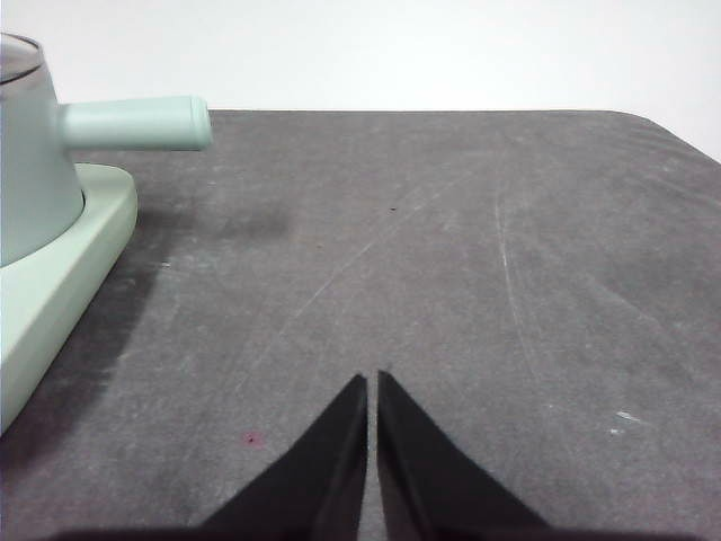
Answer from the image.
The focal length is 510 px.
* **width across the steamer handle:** 1 inch
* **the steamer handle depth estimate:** 11 inches
